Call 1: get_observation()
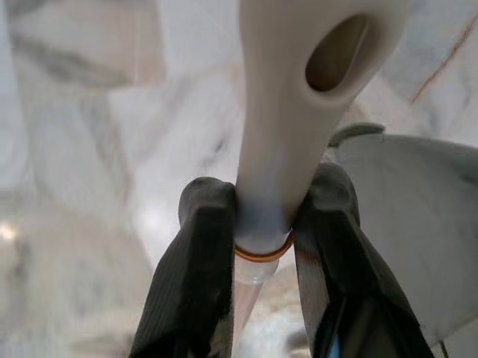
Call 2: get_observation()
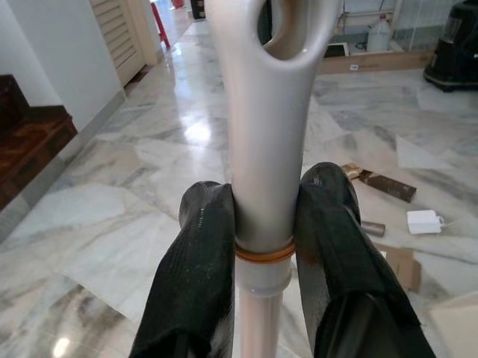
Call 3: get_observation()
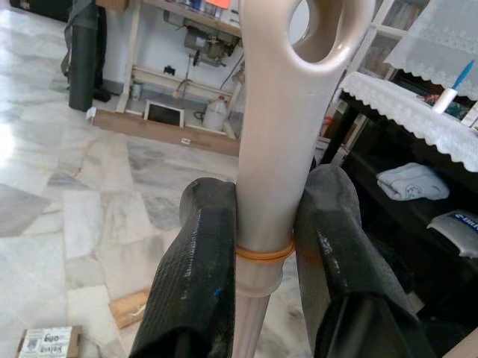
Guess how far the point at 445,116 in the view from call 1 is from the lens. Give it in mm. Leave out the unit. 599
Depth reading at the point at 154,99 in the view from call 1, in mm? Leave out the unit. 620
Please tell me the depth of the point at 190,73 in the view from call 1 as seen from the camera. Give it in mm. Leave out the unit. 608
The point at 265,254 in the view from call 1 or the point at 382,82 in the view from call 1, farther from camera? point at 382,82 in the view from call 1
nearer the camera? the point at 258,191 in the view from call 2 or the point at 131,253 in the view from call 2 point at 258,191 in the view from call 2
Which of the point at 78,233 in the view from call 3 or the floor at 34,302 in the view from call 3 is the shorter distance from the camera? floor at 34,302 in the view from call 3
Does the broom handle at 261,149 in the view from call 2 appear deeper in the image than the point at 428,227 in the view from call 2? no
